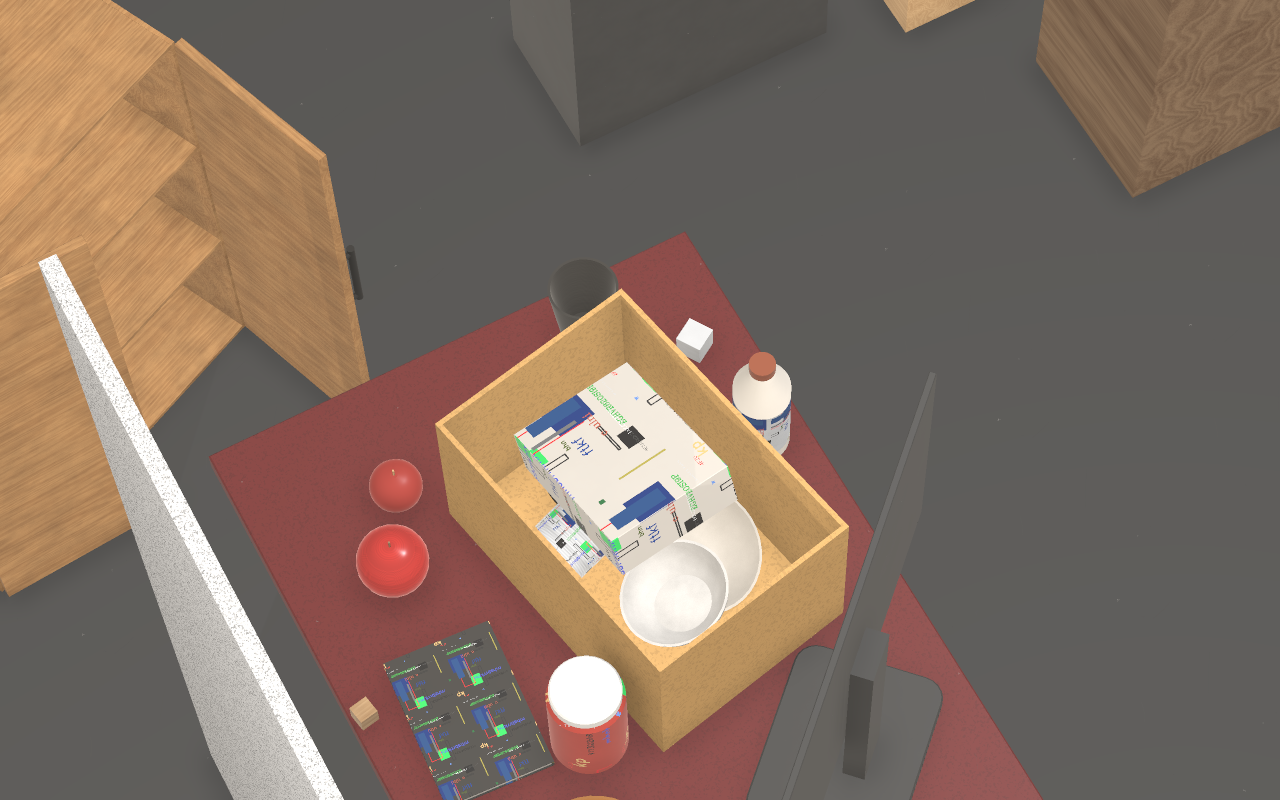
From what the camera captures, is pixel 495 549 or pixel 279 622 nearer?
pixel 495 549

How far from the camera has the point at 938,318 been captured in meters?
4.948

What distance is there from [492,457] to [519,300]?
111.8cm

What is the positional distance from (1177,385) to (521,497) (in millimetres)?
1319

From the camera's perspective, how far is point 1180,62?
4747 mm

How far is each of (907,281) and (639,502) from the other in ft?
4.560

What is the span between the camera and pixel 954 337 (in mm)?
4933

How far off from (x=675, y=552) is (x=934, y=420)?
1177 mm

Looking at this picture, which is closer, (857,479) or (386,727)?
(386,727)

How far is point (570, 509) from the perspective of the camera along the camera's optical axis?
12.248 ft

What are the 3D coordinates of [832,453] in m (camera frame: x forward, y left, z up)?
(4.851, -0.270, -0.075)

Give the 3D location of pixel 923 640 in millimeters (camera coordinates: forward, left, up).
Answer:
(3837, -314, -267)

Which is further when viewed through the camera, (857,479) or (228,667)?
(857,479)

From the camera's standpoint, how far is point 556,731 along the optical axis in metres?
3.697

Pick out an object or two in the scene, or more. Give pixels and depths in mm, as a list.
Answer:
- jar [587,715]: 3654 mm
- book [468,714]: 3797 mm

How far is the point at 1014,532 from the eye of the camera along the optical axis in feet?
15.706

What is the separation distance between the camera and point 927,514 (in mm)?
4803

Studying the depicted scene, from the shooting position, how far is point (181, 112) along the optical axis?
14.685 feet
